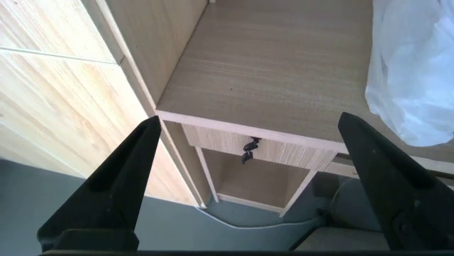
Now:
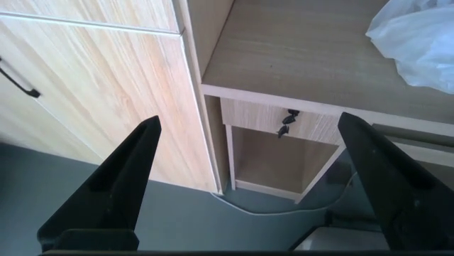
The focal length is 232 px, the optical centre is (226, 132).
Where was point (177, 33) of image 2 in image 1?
[114, 63]
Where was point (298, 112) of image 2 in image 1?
[259, 139]
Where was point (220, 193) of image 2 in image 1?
[204, 207]
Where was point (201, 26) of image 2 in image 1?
[149, 51]
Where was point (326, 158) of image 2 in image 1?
[303, 178]
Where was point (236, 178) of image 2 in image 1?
[218, 192]
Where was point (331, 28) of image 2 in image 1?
[301, 46]
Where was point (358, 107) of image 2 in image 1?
[320, 136]
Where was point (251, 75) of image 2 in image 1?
[209, 100]
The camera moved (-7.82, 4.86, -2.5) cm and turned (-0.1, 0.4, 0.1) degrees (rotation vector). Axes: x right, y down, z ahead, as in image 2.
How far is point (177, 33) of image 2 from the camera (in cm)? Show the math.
Match in image 1: (114, 63)
Lens distortion: small
With the camera's turn undone = (114, 63) rotated by (0.1, -0.4, -0.1) degrees = (112, 63)
Disparity in x = 112 - 177 = -65 px
Pixels from centre = 112 - 226 = -114 px
Depth = (focal length * move right - pixels from centre * move ahead) / disparity = (232 * (-7.82) - (-114) * (-2.5)) / (-65) = (-1814.24 - 285) / (-65) = -2099.24 / (-65) = 32.3 cm
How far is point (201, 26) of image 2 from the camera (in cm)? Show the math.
Match in image 1: (149, 51)
Lens distortion: small
With the camera's turn undone = (149, 51) rotated by (0.1, -0.4, -0.1) degrees = (147, 50)
Disparity in x = 147 - 201 = -54 px
Pixels from centre = 147 - 226 = -79 px
Depth = (focal length * move right - pixels from centre * move ahead) / disparity = (232 * (-7.82) - (-79) * (-2.5)) / (-54) = (-1814.24 - 197.5) / (-54) = -2011.74 / (-54) = 37.3 cm
